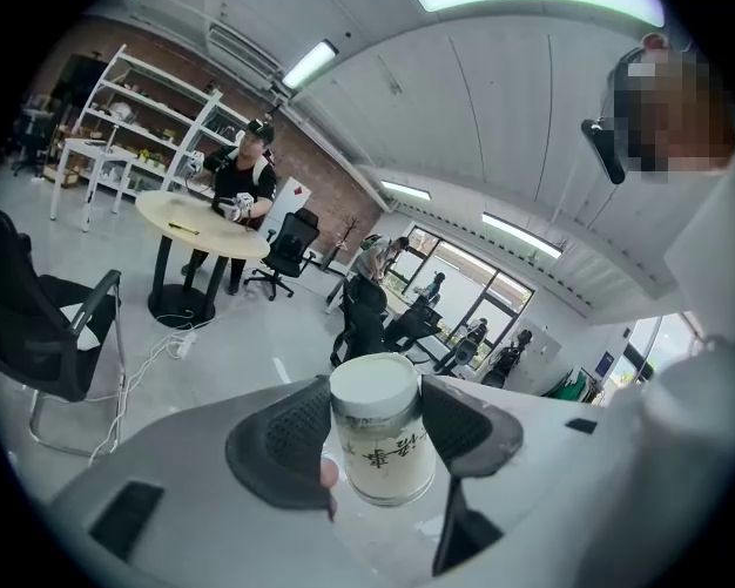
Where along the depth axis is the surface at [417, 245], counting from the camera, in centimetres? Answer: 482.1
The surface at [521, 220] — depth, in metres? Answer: 2.091
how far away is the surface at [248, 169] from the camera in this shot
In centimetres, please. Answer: 98.5
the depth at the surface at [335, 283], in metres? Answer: 4.498
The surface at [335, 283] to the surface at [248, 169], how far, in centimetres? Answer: 356.8
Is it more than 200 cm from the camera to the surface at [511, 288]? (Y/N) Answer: Y.
